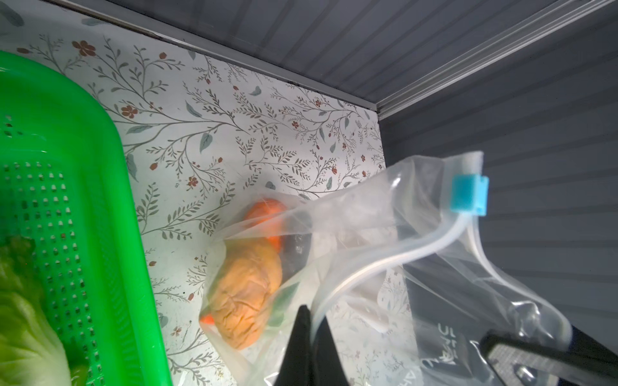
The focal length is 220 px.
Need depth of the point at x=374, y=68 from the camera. 51.2 cm
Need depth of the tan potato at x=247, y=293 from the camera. 19.9 cm
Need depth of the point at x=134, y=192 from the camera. 26.1 cm
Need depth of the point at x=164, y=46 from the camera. 30.8 cm
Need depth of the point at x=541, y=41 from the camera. 42.8 cm
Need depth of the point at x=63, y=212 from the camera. 22.0 cm
